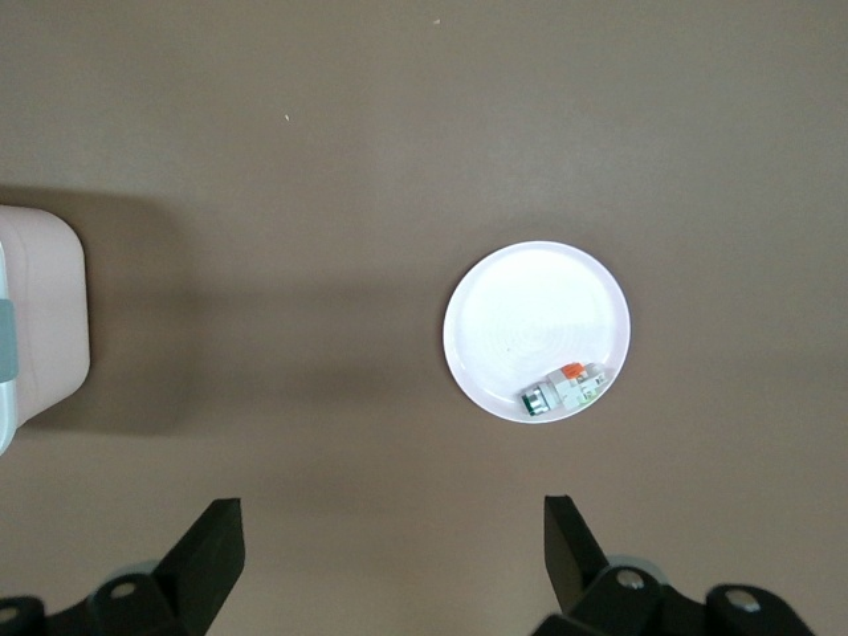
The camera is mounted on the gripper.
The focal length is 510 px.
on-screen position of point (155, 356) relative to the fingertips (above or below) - Above.
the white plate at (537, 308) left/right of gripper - Right.
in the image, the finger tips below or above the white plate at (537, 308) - Below.
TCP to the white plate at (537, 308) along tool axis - 0.36 metres.
